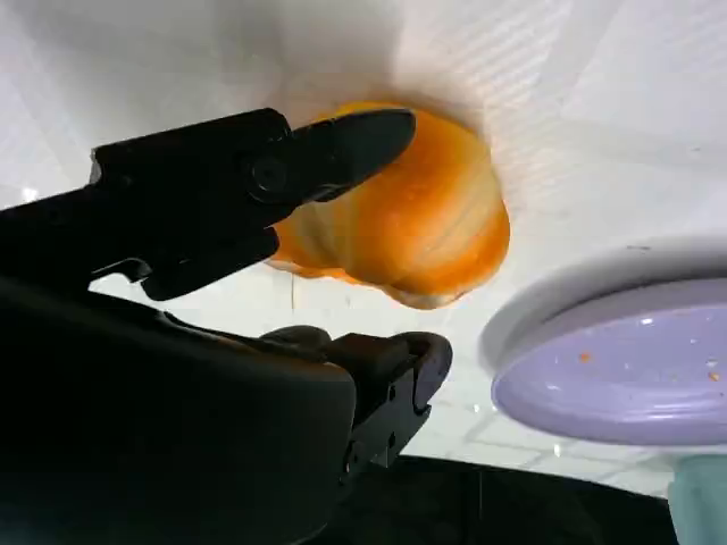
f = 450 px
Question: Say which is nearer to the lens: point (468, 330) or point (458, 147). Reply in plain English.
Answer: Point (458, 147) is in front.

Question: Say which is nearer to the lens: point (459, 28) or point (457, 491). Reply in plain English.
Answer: Point (459, 28) is in front.

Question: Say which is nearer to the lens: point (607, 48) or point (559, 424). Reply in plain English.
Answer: Point (607, 48) is in front.

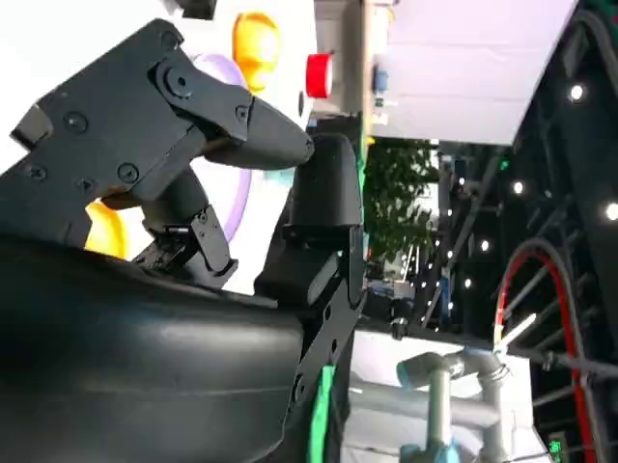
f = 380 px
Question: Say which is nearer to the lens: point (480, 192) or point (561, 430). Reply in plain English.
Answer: Point (561, 430) is in front.

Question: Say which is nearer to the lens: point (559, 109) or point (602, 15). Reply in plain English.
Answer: Point (602, 15) is in front.

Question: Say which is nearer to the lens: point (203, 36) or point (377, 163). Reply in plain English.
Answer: Point (203, 36) is in front.

